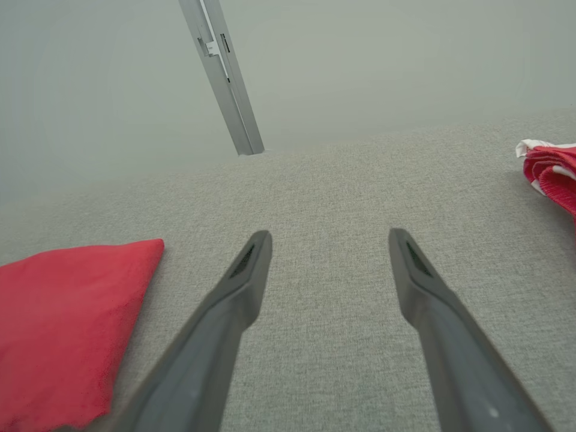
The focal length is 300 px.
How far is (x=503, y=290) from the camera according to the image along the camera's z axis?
172 millimetres

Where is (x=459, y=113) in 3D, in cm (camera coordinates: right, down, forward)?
(39.9, -24.1, 64.6)

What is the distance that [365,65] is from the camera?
612 millimetres

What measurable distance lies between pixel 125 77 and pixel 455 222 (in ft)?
2.475

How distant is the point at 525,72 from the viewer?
576 mm

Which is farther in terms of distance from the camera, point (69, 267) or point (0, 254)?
point (0, 254)

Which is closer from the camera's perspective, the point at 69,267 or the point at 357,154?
the point at 69,267

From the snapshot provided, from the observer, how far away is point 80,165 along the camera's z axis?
0.856 m

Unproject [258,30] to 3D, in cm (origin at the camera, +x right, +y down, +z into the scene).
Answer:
(-5.9, -37.6, 60.0)

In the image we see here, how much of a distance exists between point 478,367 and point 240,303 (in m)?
0.058

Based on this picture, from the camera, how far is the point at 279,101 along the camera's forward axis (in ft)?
2.241

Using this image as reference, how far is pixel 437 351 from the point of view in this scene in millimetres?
65

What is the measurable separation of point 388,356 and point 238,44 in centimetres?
65.4

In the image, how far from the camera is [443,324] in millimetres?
67

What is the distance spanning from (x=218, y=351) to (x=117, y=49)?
0.786 metres

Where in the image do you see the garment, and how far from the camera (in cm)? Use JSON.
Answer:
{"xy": [37, 324], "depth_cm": 19.9}

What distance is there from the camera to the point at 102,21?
0.624 meters

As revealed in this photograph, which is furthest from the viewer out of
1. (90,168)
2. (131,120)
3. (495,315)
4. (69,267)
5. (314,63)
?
(90,168)
